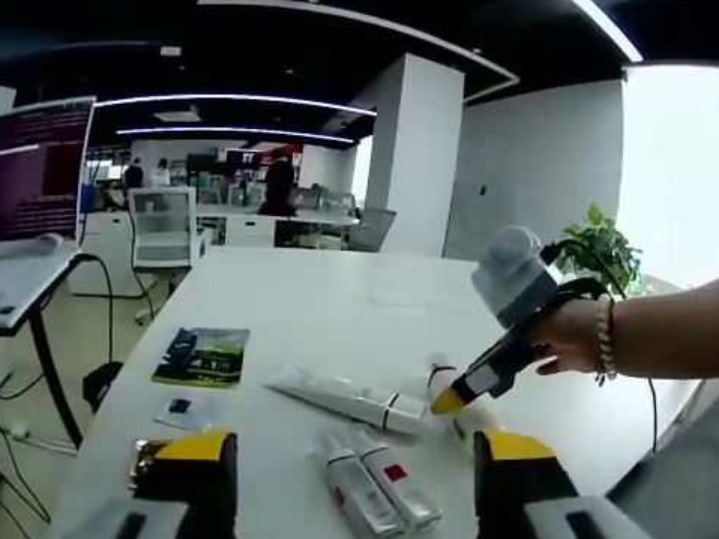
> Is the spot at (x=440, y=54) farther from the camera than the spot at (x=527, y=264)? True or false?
True
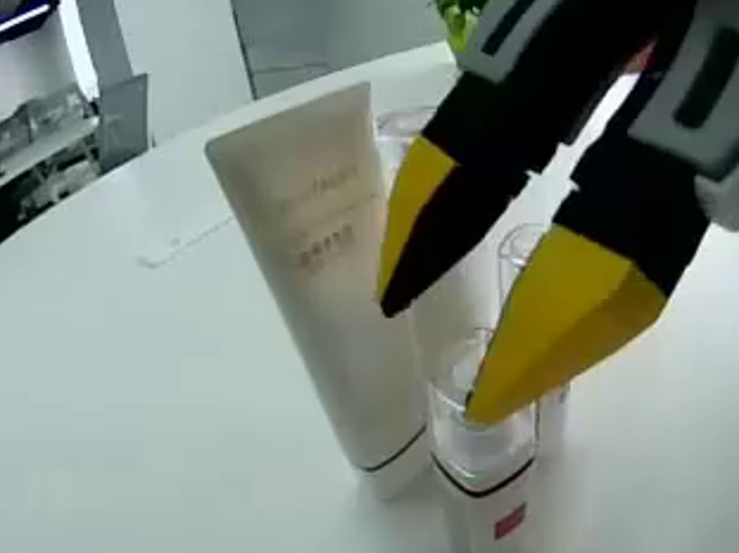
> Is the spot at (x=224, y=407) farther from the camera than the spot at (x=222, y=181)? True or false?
True
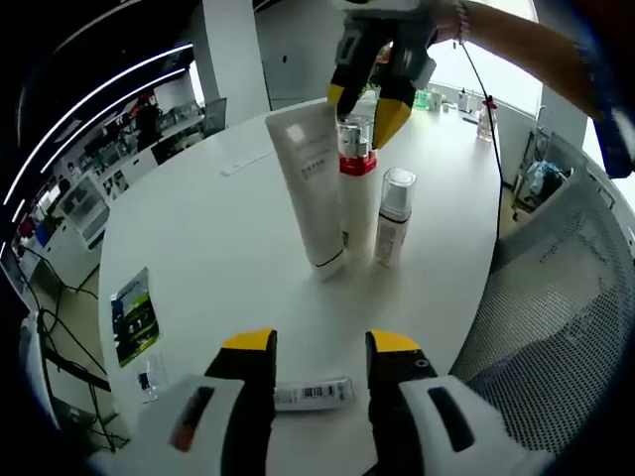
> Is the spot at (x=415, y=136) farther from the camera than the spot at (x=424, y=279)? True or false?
True
